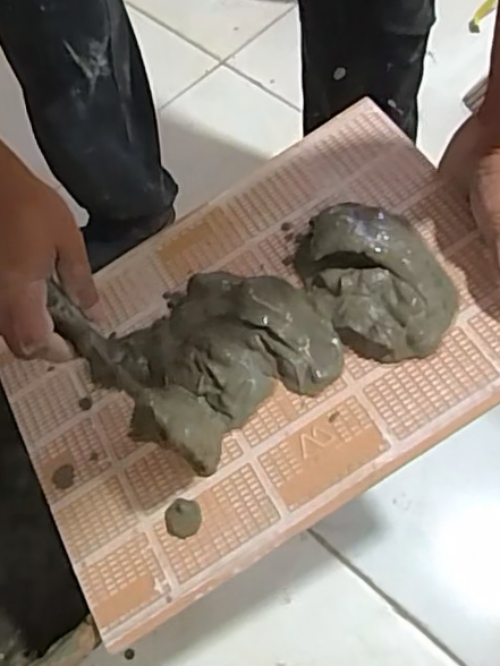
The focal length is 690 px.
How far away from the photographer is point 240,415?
0.451 metres

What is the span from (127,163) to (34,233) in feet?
0.892

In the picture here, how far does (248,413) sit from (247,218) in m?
0.153

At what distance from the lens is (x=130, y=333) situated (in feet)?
1.627

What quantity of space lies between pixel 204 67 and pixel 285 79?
4.72 inches

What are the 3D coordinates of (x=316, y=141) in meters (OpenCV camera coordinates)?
(0.051, -0.148, 0.529)

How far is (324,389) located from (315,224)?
4.37 inches

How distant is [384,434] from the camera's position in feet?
1.383

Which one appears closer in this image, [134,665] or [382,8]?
[382,8]

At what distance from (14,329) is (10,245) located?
0.163 feet

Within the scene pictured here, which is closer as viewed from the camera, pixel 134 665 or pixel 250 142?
pixel 134 665

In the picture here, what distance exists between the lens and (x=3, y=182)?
40.1 cm

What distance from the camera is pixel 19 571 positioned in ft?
1.908

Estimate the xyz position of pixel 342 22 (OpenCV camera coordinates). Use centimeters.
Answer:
(7.4, -24.9, 55.1)

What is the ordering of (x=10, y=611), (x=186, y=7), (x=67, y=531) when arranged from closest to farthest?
(x=67, y=531), (x=10, y=611), (x=186, y=7)

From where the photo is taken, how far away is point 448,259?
1.504ft

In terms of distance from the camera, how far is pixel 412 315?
0.440 metres

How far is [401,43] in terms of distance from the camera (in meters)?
0.566

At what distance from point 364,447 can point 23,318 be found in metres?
0.220

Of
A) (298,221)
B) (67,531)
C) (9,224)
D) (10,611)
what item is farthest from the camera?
(10,611)

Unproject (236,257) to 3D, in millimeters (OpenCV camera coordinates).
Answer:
(-10, -55, 500)

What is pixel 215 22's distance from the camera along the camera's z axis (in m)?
0.986

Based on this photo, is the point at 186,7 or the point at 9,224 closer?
the point at 9,224
